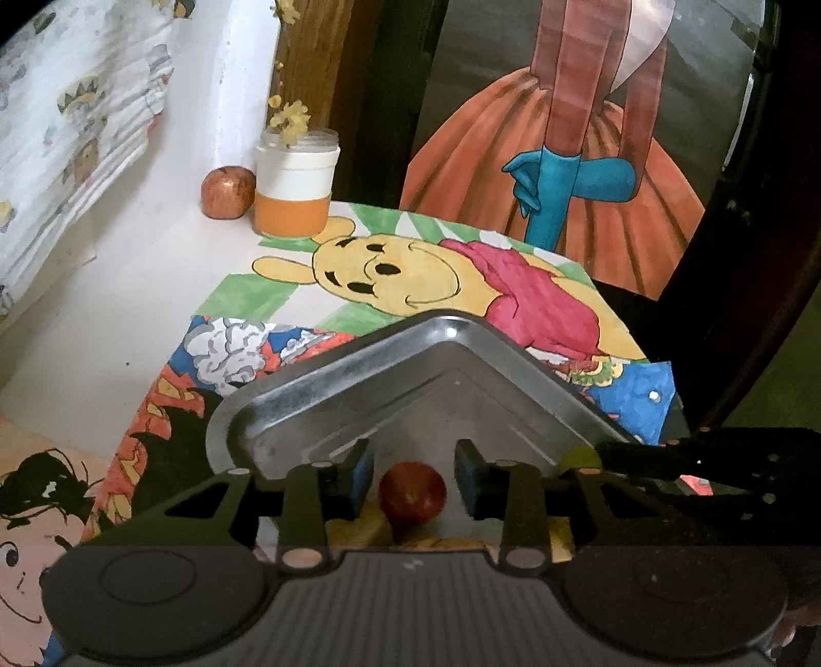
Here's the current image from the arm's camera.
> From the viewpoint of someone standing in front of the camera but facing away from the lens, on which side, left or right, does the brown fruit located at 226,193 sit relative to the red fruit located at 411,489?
left
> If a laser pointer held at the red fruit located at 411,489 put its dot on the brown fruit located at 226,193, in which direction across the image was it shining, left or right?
left
